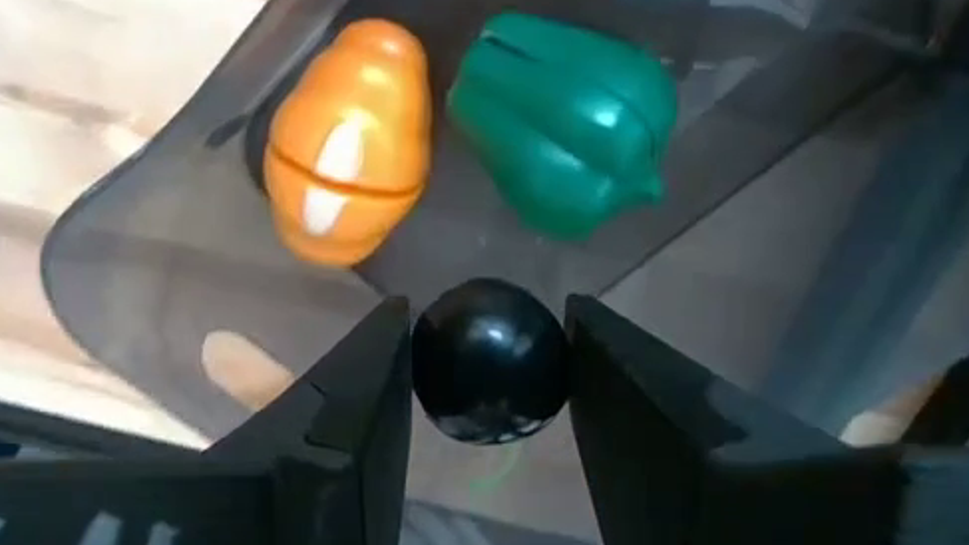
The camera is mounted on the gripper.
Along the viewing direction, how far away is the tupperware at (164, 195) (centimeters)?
21.5 cm
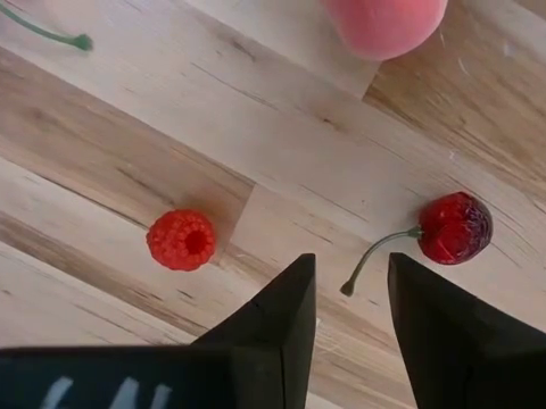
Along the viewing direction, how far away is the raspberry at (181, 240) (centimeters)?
12.9 cm
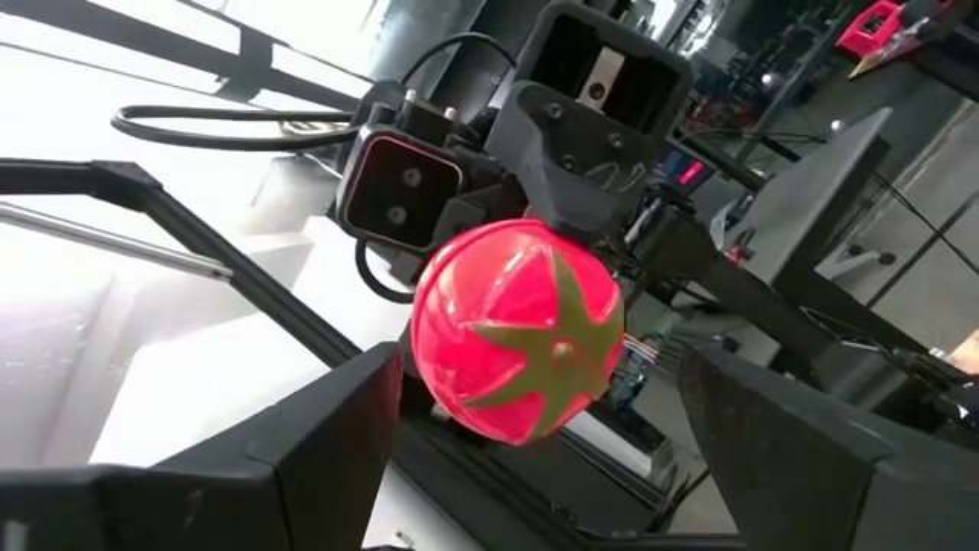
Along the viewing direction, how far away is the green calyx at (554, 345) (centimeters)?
10.5 cm
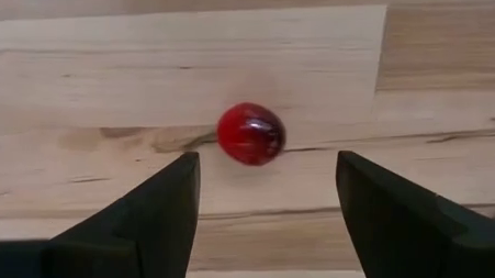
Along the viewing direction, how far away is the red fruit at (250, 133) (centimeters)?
12.1 cm
